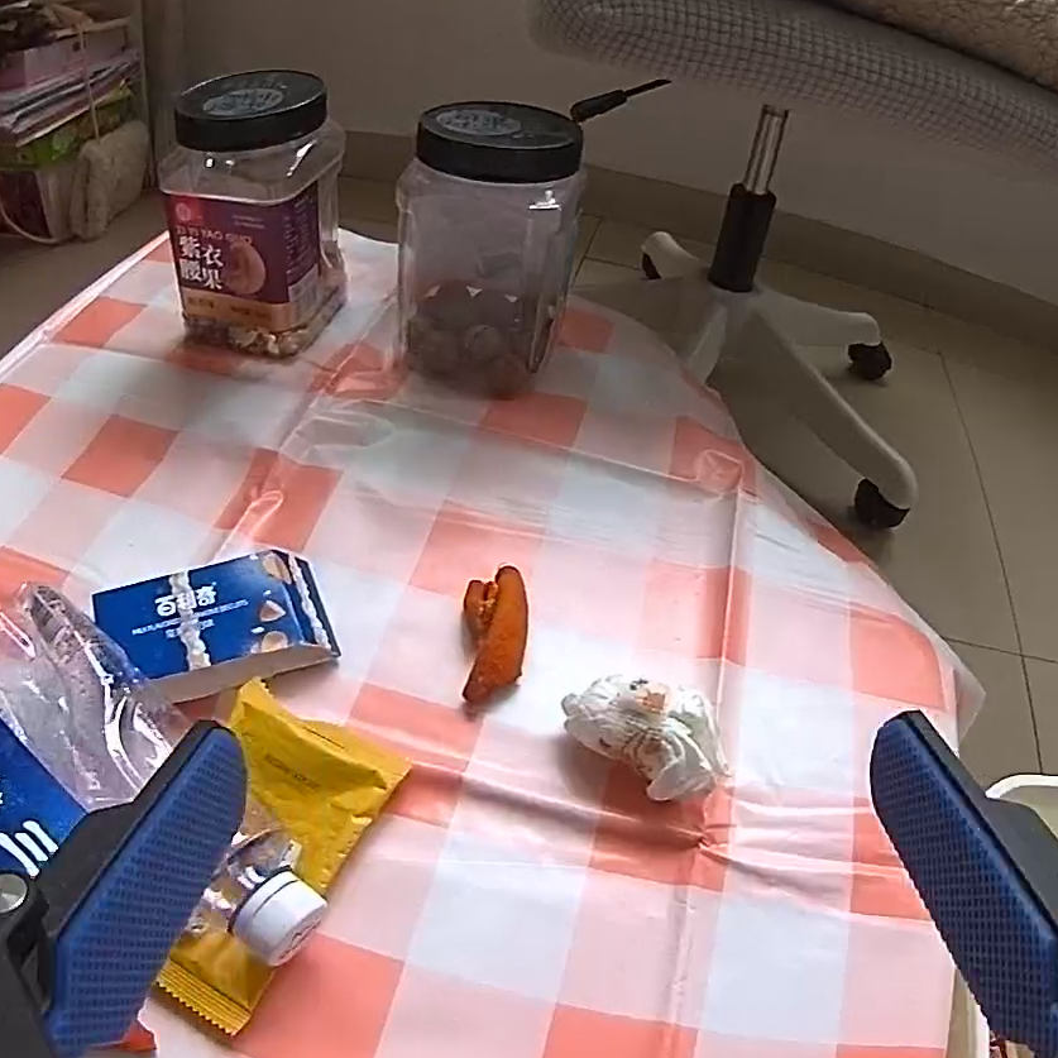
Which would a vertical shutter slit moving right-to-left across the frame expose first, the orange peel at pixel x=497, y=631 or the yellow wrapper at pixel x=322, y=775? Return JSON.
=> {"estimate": "the orange peel"}
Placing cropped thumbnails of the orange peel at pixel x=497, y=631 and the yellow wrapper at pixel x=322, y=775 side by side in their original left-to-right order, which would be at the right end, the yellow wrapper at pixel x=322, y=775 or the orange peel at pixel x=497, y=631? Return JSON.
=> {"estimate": "the orange peel"}
